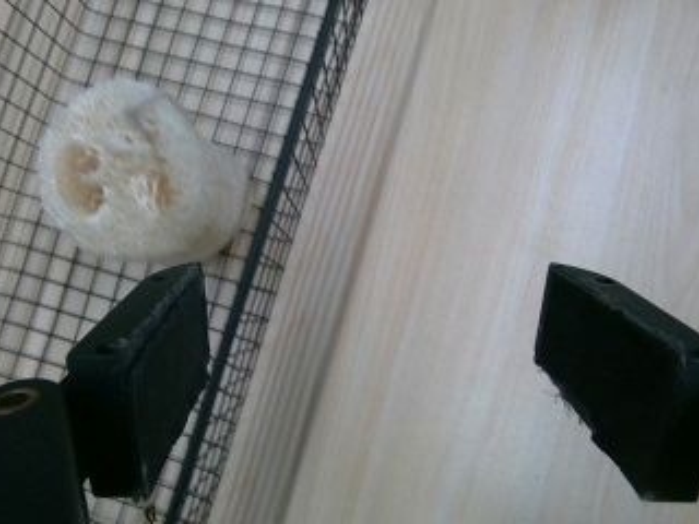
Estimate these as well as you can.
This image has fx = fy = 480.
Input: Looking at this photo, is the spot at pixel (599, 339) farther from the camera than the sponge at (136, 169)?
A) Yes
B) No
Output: B
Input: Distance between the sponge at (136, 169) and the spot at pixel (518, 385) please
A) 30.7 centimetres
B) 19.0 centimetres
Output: B
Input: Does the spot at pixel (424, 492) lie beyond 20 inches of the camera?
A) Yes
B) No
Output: B
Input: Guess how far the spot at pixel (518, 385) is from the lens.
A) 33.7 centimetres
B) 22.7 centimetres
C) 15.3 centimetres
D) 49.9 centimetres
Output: B
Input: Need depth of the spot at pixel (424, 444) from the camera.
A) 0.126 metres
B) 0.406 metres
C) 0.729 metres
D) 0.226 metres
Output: D
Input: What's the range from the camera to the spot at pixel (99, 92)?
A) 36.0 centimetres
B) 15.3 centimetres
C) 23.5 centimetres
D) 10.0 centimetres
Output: B
